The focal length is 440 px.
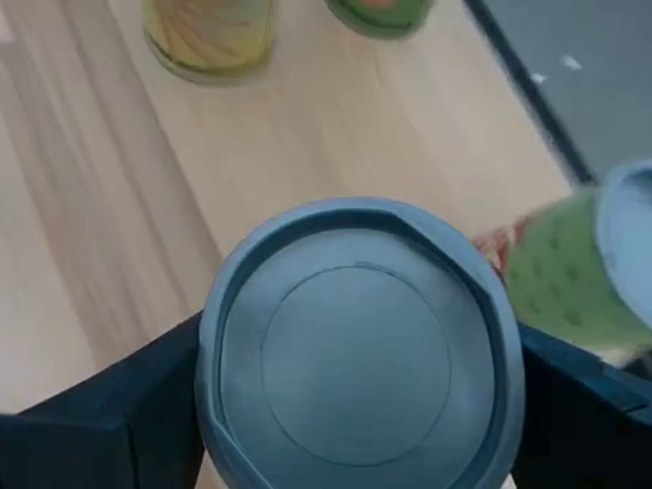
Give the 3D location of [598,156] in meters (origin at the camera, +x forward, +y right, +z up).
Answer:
(1.492, 0.895, 0.288)

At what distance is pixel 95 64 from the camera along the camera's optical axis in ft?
0.844

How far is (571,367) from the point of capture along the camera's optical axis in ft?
0.245

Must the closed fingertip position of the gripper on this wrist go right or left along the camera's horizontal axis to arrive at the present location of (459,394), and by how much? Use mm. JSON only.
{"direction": "right", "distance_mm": 19}

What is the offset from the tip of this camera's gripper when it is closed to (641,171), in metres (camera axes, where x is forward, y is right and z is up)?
(0.052, 0.106, 0.045)

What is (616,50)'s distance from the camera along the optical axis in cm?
164.9

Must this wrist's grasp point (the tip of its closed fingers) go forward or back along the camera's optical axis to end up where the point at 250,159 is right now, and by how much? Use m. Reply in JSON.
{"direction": "forward", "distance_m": 0.108}

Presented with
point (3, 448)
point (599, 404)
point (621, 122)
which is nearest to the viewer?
point (3, 448)

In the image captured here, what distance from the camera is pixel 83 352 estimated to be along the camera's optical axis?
216 millimetres

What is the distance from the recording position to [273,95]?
0.752 feet

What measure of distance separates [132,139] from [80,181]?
37 mm

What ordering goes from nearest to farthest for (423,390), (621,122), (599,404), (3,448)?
(3,448) → (599,404) → (423,390) → (621,122)

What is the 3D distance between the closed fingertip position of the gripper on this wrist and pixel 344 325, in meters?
0.021

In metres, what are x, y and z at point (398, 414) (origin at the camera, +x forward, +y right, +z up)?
(0.085, 0.014, -0.032)

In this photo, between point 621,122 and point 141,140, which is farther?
point 621,122

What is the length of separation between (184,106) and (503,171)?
0.575 ft

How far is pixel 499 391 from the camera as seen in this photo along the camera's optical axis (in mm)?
83

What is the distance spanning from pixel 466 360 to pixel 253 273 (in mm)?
45

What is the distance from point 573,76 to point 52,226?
69.41 inches

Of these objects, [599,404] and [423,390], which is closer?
[599,404]

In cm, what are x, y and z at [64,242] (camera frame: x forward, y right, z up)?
(22.7, -13.7, 0.1)

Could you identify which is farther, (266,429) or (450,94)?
(450,94)

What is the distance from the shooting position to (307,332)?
3.47 inches

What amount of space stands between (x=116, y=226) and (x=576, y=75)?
1751 mm

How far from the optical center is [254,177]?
0.215 m

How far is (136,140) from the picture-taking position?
0.824 ft

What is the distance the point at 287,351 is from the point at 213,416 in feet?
0.059
